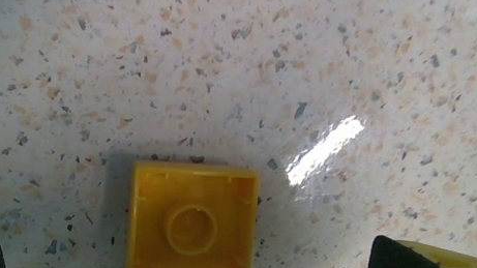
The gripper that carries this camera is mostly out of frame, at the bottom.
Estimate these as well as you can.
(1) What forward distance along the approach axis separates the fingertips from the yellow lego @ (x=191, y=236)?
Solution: 13mm.
